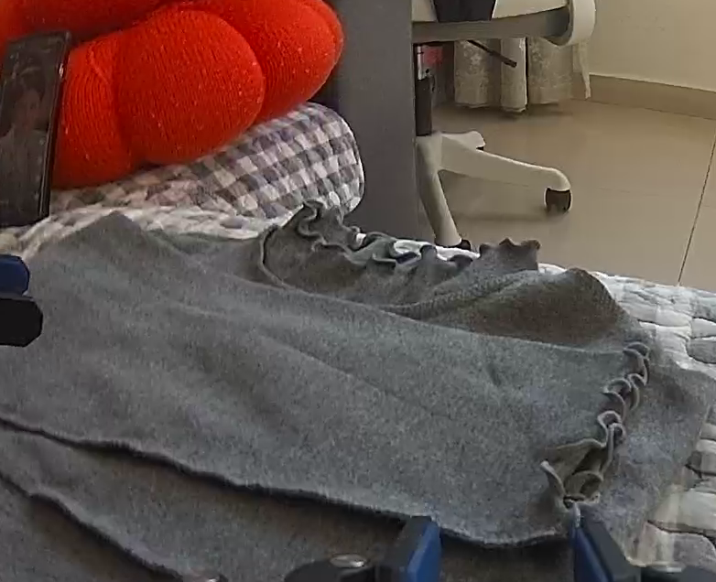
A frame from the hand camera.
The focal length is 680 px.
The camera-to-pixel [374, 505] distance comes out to 0.187 m.
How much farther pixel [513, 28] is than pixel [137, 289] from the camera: 0.683 m.
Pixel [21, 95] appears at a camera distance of 0.498 m.
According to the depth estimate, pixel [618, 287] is 0.310 m from the camera.
